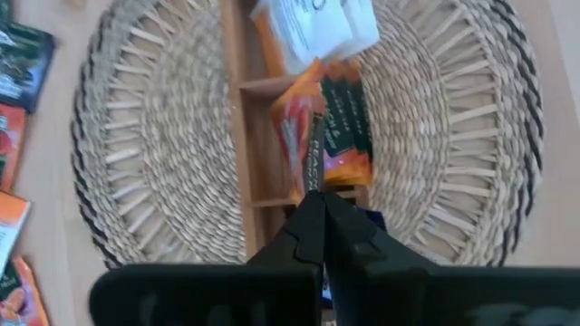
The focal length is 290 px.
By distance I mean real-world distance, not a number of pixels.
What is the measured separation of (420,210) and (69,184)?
0.30 m

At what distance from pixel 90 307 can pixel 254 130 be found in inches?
6.69

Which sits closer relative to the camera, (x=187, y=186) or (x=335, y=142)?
(x=335, y=142)

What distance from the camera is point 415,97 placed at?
228 mm

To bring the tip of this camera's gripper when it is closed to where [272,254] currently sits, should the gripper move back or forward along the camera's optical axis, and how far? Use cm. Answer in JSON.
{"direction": "back", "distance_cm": 4.6}

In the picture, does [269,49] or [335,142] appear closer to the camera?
[335,142]

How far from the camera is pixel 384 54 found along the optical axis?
232 millimetres

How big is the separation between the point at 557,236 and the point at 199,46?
0.32 meters

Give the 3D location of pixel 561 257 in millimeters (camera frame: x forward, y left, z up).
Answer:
(214, -197, -69)

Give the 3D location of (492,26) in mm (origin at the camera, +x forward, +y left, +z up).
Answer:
(224, -154, 105)

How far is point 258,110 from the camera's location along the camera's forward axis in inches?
8.15

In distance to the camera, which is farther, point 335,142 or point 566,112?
point 566,112

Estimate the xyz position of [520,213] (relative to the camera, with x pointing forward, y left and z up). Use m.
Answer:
(0.217, -0.170, -0.037)

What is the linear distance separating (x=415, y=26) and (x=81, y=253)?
33.8 cm

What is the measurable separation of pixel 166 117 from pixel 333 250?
21.6 cm

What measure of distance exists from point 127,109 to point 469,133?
0.922ft

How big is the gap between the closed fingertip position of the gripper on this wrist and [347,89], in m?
0.08

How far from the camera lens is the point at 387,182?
0.749 ft

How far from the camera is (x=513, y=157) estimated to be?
0.719 ft

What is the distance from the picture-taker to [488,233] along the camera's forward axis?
219 mm

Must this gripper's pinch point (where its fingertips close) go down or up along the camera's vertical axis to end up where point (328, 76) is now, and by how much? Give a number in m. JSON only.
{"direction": "up", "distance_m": 0.067}

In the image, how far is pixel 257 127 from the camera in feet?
0.67

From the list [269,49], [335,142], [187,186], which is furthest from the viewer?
[187,186]

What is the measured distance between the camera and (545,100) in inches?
8.58

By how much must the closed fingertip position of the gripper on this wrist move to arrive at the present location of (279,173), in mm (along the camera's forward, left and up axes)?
(102, 19, 11)

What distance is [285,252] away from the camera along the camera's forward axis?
0.06 metres

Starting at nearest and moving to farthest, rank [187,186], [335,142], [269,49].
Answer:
[335,142]
[269,49]
[187,186]
